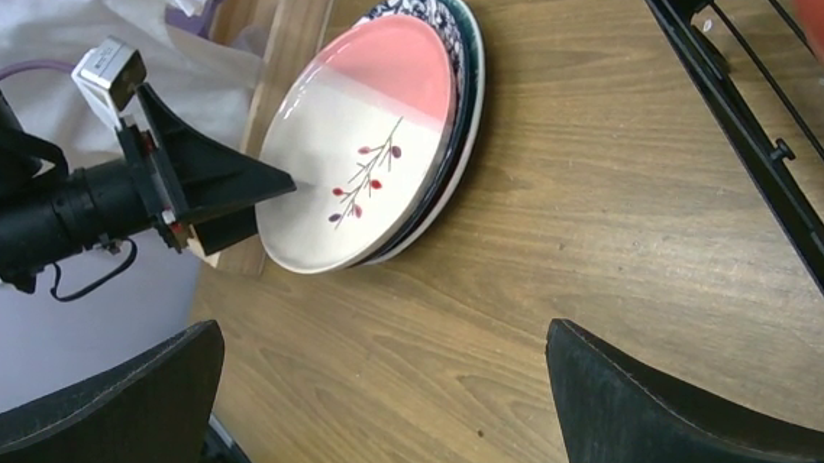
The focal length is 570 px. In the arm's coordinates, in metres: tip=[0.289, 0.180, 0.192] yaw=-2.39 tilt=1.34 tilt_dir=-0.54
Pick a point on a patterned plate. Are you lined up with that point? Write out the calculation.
Patterned plate: pixel (462, 26)
Going straight down, the gripper lands at: (690, 383)
Offset right in the picture ≈ -0.091 m
Offset up in the picture ≈ 0.242 m
Picture right, in the arm's axes = (cos(yaw), sin(yaw)) = (cos(-2.39), sin(-2.39)) = (-0.731, -0.683)
Picture up, in the arm's axes = (-sin(yaw), cos(yaw)) = (0.683, -0.731)
Move = offset right × picture right + offset up × picture up = -0.091 × (-0.731, -0.683) + 0.242 × (0.683, -0.731) = (0.232, -0.115) m
Target = tip + move = (0.289, 0.180) + (0.232, -0.115) = (0.521, 0.065) m
Distance to move = √(0.232² + (-0.115)²) = 0.259 m
Lined up (within 0.02 m)? 0.259 ≥ 0.02, so no
